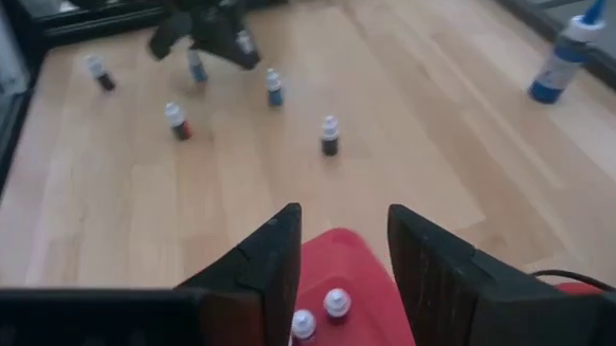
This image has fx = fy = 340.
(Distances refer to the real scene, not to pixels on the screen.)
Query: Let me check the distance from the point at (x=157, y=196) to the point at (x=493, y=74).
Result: 43.3 cm
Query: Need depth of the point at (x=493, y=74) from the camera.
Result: 43.6 cm
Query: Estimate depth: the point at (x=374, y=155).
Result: 37.3 cm
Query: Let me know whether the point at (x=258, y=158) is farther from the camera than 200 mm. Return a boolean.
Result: True
